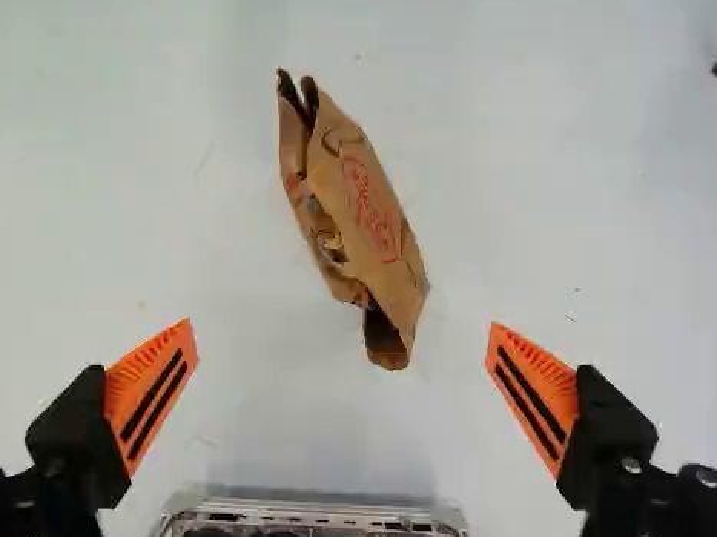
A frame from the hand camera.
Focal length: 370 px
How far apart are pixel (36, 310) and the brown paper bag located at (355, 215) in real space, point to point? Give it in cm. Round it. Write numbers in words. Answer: seventy centimetres
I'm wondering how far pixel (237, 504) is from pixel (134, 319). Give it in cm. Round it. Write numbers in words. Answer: forty-one centimetres
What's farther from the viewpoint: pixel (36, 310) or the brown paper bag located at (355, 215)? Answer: pixel (36, 310)
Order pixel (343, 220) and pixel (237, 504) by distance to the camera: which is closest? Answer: pixel (343, 220)
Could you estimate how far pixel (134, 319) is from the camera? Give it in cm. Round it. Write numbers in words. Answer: seventy-three centimetres
